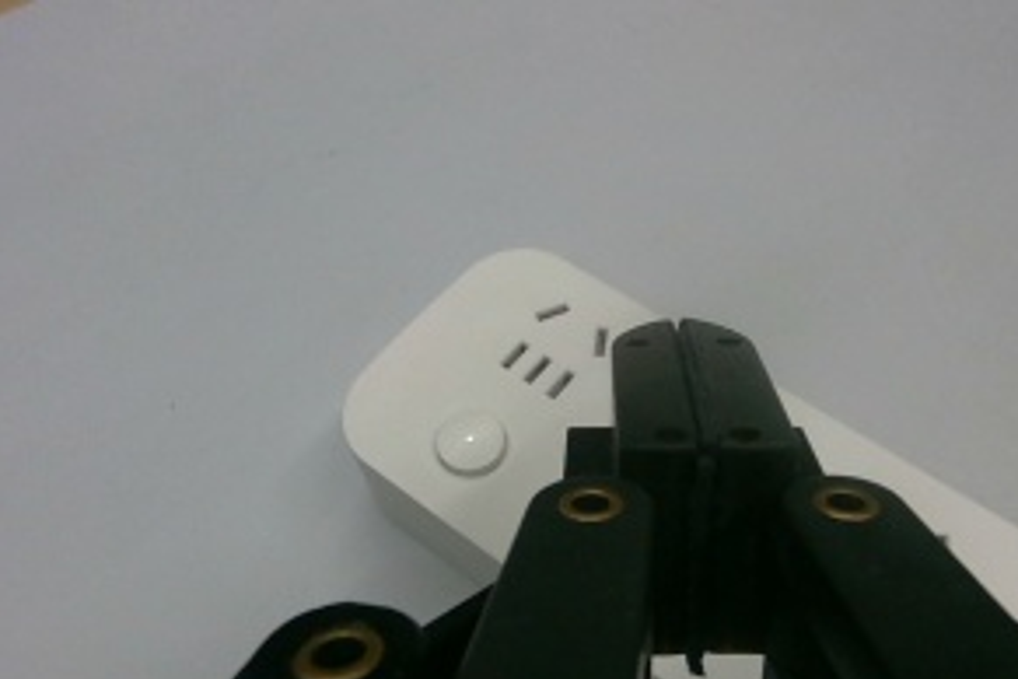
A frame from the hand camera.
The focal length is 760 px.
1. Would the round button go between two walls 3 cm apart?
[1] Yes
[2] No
[1]
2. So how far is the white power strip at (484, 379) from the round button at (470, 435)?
1.5 cm
